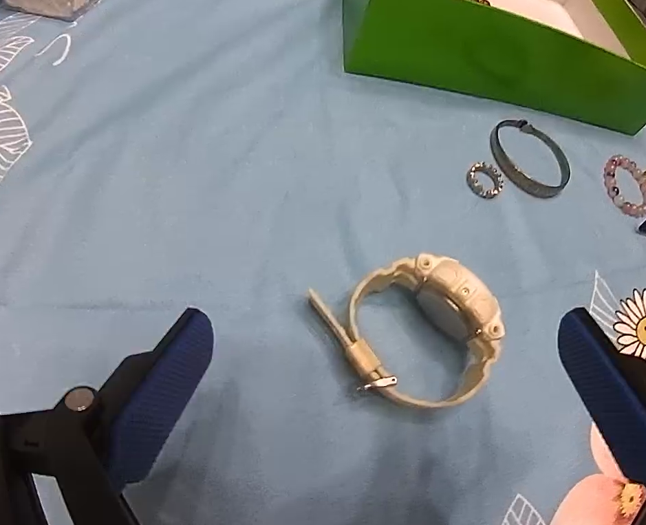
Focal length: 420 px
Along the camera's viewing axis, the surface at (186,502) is 13.9 cm out.
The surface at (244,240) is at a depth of 18.7 cm.
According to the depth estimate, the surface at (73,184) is 17.8 cm from the camera.
